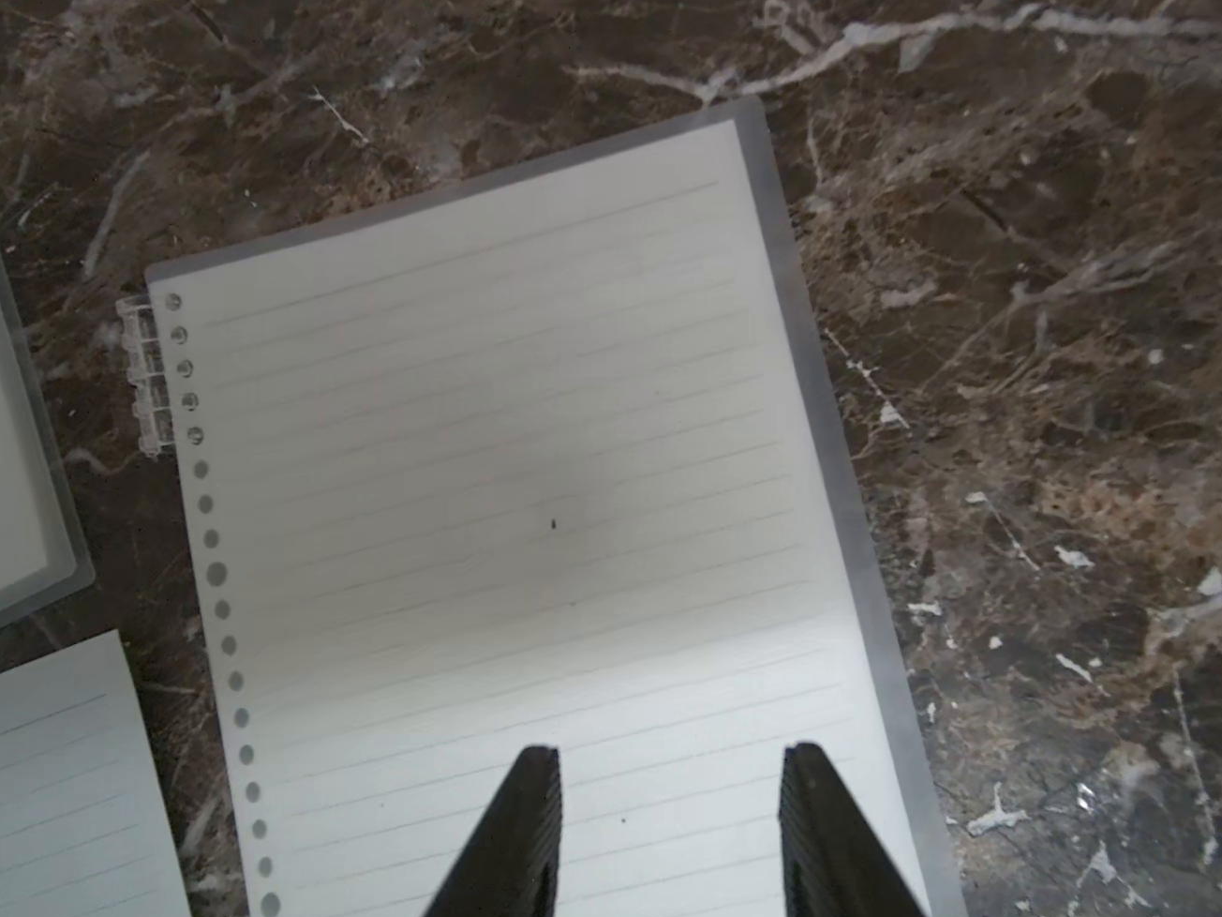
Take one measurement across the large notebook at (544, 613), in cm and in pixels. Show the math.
Actual size ≈ 18.9 cm
Edges: (217, 697), (867, 531)
Size in the image = sqrt((867 - 217)^2 + (697 - 531)^2) = 671 px
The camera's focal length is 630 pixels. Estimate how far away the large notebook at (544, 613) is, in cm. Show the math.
Distance = focal length * actual size / size in the image = 630 * 18.9 / 671 = 17.7 cm
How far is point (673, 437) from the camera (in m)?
0.178
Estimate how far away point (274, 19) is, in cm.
20.0
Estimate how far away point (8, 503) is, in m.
0.184
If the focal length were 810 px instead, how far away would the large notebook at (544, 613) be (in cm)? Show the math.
Distance = focal length * actual size / size in the image = 810 * 18.9 / 671 = 22.8 cm
